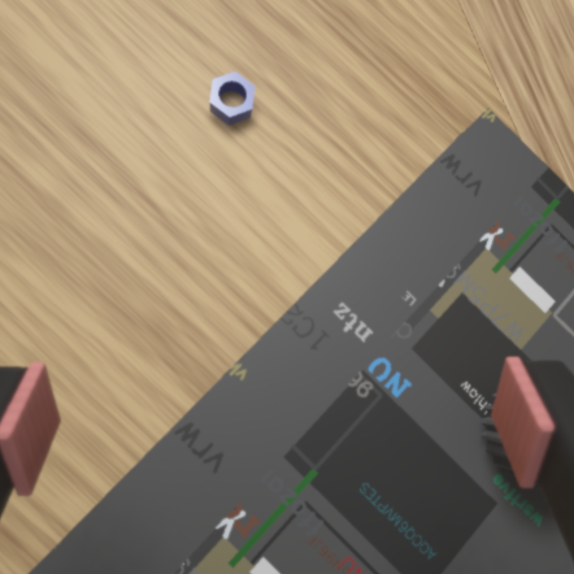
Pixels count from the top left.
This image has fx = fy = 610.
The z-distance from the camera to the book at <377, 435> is sixteen centimetres.
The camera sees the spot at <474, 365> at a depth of seventeen centimetres.
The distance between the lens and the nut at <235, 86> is nineteen centimetres.
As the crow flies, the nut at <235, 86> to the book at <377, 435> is eleven centimetres.
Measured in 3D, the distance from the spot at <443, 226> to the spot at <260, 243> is five centimetres.
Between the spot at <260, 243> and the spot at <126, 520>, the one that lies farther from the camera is the spot at <260, 243>.
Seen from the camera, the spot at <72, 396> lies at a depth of seventeen centimetres.
